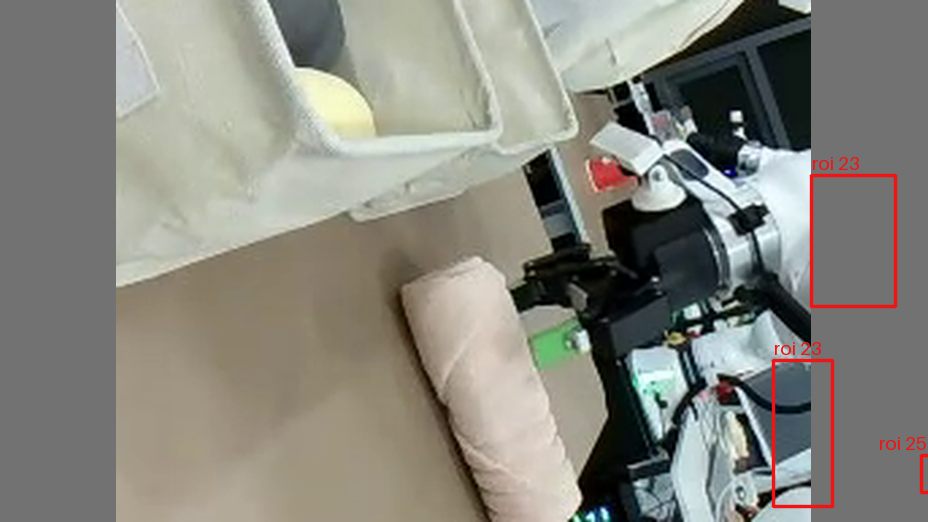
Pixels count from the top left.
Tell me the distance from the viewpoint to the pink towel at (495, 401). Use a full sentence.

In camera coordinates, the pink towel at (495, 401) has a depth of 681 millimeters.

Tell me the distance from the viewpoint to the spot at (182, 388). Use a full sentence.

Measured from the camera, the spot at (182, 388) is 432 millimeters away.

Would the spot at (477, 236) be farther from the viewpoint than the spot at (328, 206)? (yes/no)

yes

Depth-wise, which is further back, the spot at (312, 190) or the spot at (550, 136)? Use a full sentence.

Between the spot at (312, 190) and the spot at (550, 136), the greater distance from the camera belongs to the spot at (550, 136).

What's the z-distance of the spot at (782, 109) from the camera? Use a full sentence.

Along the camera's viewing axis, the spot at (782, 109) is 4271 millimeters out.

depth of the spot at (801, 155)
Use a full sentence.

The distance from the camera to the spot at (801, 155) is 782 millimeters.

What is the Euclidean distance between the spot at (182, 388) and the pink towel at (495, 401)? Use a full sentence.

The spot at (182, 388) and the pink towel at (495, 401) are 294 millimeters apart.

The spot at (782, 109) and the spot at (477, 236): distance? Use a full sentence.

Going straight from the spot at (782, 109) to the spot at (477, 236) covers 3689 millimeters.

